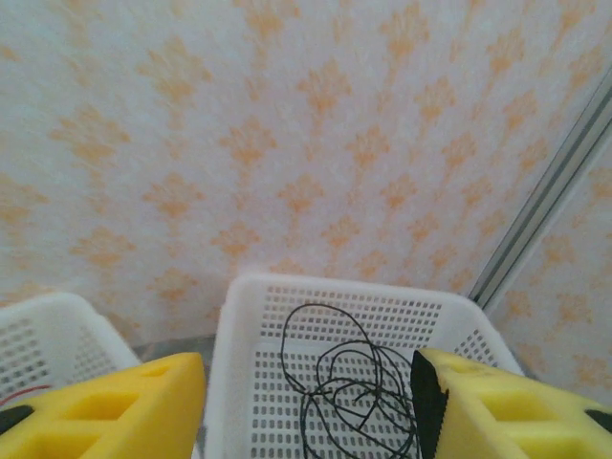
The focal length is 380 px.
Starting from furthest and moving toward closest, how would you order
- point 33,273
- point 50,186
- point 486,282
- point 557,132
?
1. point 486,282
2. point 557,132
3. point 33,273
4. point 50,186

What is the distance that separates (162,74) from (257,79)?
0.08 m

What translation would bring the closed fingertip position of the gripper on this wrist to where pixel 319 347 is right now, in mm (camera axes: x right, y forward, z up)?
(25, 437, -131)

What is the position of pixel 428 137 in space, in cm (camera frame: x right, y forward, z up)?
(15.7, 46.2, 11.5)

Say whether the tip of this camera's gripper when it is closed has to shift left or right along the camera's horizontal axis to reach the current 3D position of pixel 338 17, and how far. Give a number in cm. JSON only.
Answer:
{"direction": "right", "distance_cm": 3.3}

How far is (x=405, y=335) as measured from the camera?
1.786 feet

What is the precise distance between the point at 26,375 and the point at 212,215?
26.1 cm

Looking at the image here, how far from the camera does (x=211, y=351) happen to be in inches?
19.95

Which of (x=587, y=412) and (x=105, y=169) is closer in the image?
(x=587, y=412)

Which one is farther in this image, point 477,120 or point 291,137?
point 477,120

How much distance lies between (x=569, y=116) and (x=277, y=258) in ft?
1.50

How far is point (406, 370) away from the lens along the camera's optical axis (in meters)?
0.53

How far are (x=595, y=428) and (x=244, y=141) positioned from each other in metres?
0.36

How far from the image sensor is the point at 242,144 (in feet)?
1.25

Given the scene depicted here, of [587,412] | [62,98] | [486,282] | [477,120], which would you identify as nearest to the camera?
[587,412]

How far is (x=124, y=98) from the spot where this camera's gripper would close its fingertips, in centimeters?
30.6

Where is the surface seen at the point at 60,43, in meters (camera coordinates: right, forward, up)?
(-0.180, 0.278, 0.140)

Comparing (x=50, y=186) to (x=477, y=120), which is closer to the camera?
(x=50, y=186)

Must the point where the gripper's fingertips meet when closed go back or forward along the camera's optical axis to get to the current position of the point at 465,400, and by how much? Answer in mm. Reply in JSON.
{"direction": "back", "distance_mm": 27}

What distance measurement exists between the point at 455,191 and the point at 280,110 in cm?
30.3

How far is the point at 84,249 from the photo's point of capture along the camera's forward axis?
38.4 centimetres

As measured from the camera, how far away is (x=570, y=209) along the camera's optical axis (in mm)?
580

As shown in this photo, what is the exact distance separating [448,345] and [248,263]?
0.31 metres

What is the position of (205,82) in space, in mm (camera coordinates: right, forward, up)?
(-85, 332, 131)

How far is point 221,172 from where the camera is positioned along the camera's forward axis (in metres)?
0.39

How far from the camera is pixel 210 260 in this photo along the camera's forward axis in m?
0.45

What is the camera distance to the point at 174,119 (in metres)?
0.34
